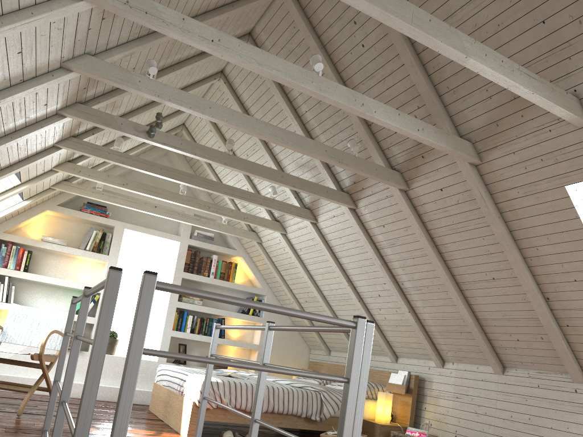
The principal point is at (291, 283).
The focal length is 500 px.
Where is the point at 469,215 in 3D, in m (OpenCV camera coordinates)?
(1.08, -0.41, 3.03)

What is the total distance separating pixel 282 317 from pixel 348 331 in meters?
4.34

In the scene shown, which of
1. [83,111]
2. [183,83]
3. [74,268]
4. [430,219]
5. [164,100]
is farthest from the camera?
[74,268]

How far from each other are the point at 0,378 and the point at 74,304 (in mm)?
2609

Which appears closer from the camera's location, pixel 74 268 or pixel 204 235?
pixel 74 268

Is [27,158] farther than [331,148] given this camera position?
Yes

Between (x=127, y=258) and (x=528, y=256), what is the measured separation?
13.9ft

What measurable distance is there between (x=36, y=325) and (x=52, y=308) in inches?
43.6

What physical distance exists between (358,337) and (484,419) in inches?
102

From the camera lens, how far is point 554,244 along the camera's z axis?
270 centimetres

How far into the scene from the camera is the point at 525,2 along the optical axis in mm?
2113

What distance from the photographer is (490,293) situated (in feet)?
10.8

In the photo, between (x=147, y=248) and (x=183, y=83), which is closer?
(x=183, y=83)

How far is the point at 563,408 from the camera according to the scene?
316 cm

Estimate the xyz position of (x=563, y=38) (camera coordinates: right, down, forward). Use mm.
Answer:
(1134, -1021, 2085)

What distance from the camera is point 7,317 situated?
13.3 ft

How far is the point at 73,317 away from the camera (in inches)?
104

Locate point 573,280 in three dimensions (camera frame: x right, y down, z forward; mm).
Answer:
(1544, -18, 2741)

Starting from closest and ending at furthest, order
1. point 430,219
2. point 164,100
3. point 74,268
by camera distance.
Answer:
point 164,100, point 430,219, point 74,268

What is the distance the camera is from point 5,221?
4794mm

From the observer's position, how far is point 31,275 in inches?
191

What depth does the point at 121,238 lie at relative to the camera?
5.26 meters

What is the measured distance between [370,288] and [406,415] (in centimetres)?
112
